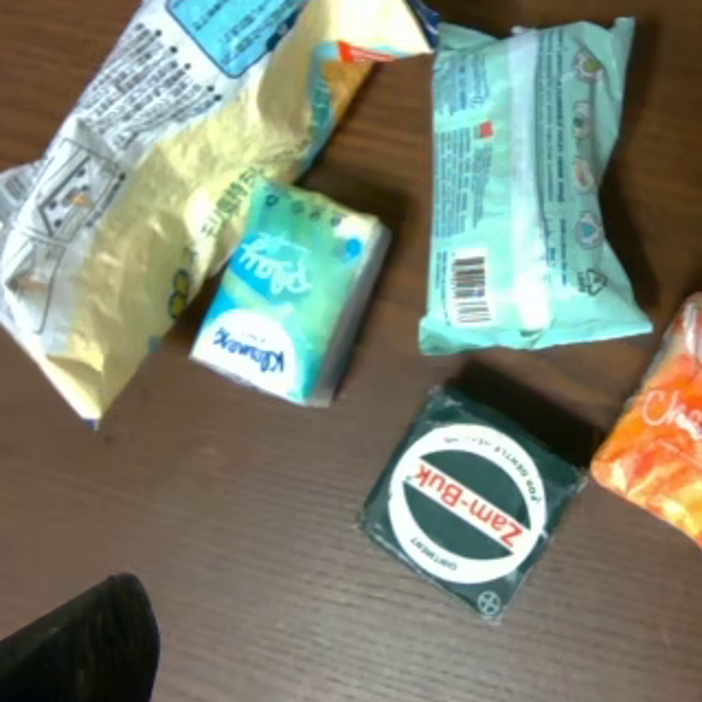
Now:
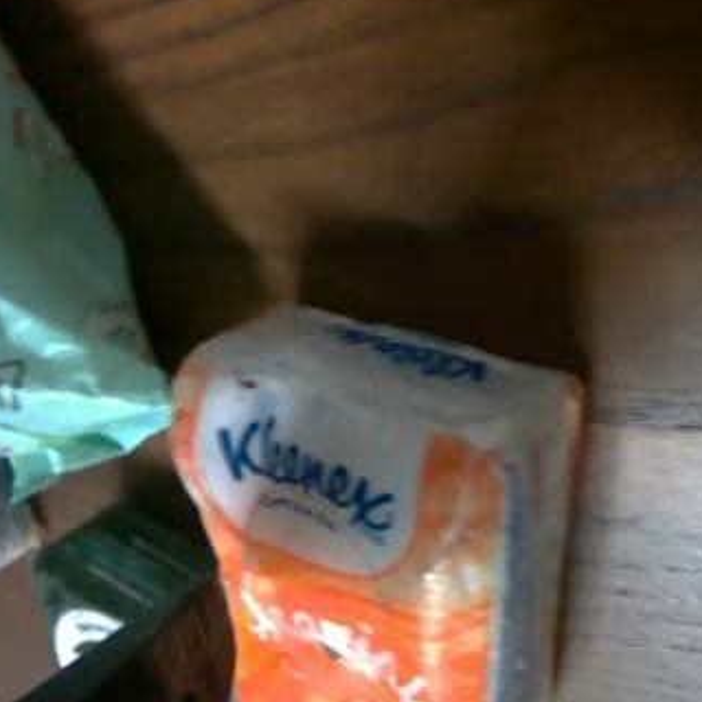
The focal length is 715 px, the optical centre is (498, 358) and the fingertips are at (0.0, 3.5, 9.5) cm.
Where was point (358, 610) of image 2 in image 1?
out of view
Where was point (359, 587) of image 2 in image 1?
out of view
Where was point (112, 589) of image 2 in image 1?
[499, 419]
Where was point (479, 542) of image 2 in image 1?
out of view
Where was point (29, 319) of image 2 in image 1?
[615, 262]
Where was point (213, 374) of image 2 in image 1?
out of view
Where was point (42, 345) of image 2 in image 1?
[616, 274]
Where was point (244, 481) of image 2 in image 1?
out of view
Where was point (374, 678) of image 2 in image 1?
out of view
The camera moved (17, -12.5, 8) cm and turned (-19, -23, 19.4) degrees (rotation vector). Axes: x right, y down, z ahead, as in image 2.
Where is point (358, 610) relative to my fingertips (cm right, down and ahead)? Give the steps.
Same point in image 1: out of view, so can't triangulate
Depth by eye ≈ 9.0 cm
Right of the camera = (x - centre x) × depth / focal length = (358 - 498) × 9.0 / 715 = -1.8 cm
Down from the camera = (y - centre y) × depth / focal length = (610 - 358) × 9.0 / 715 = 3.2 cm
Offset = (right, down, depth) - fingertips = (-1.8, 3.2, 9.0) - (0.0, 3.5, 9.5) = (-1.8, -0.3, -0.5) cm
Between the fingers? yes
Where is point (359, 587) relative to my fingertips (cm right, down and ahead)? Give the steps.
Same point in image 1: out of view, so can't triangulate
Depth by eye ≈ 8.8 cm
Right of the camera = (x - centre x) × depth / focal length = (359 - 498) × 8.8 / 715 = -1.7 cm
Down from the camera = (y - centre y) × depth / focal length = (587 - 358) × 8.8 / 715 = 2.8 cm
Offset = (right, down, depth) - fingertips = (-1.7, 2.8, 8.8) - (0.0, 3.5, 9.5) = (-1.7, -0.7, -0.7) cm
Between the fingers? yes
